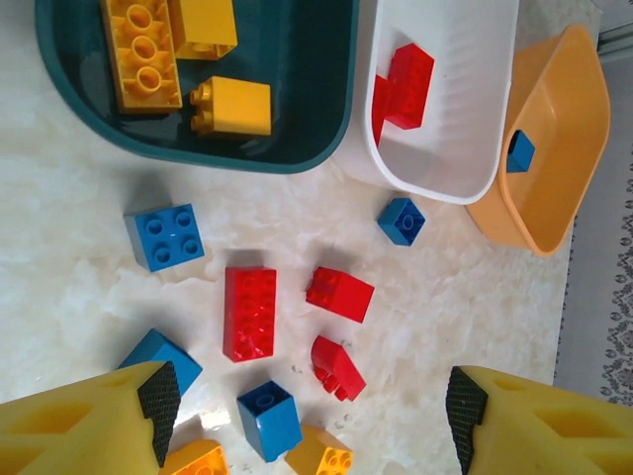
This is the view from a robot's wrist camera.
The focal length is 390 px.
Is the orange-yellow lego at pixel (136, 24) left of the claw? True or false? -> true
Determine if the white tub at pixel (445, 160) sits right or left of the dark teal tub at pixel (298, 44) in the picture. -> right
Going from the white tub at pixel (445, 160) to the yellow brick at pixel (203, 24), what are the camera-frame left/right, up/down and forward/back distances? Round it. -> left: 19 cm / up: 5 cm / back: 16 cm
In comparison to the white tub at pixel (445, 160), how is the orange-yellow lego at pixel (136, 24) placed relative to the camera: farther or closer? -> closer
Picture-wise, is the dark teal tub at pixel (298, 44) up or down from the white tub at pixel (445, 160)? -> up
